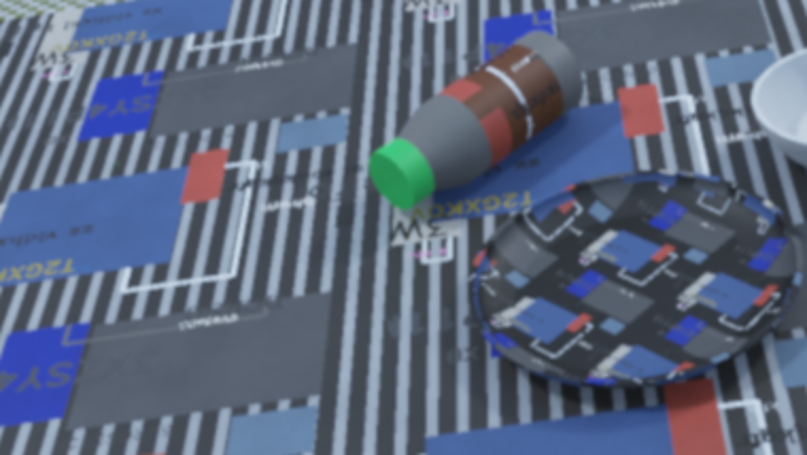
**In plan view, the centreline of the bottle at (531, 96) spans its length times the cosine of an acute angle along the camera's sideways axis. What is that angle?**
43 deg.

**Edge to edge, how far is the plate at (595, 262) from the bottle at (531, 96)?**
3.9 cm.

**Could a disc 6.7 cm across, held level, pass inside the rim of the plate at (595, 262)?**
Yes.

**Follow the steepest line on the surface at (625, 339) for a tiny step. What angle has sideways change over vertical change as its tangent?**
90 deg.

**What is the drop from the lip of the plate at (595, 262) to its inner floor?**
1.1 cm.

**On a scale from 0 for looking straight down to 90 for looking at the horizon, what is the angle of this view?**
55 deg.

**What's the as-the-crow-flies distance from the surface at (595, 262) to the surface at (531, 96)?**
10.2 cm.

